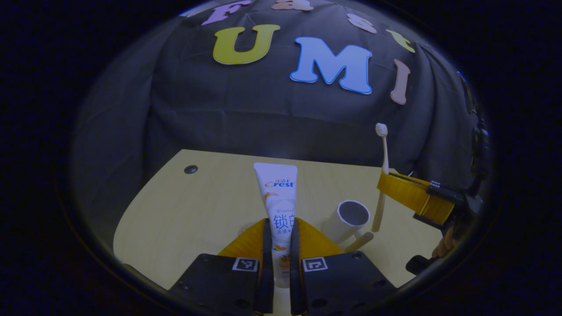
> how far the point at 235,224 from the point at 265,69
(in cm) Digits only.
75.9
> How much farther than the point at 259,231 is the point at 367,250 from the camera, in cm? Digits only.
22.5
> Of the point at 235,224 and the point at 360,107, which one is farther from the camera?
point at 360,107
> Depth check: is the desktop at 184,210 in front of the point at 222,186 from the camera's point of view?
yes
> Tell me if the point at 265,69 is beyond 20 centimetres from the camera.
yes
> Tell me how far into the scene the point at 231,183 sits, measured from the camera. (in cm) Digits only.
50.2
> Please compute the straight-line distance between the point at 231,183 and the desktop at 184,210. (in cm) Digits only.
21.4
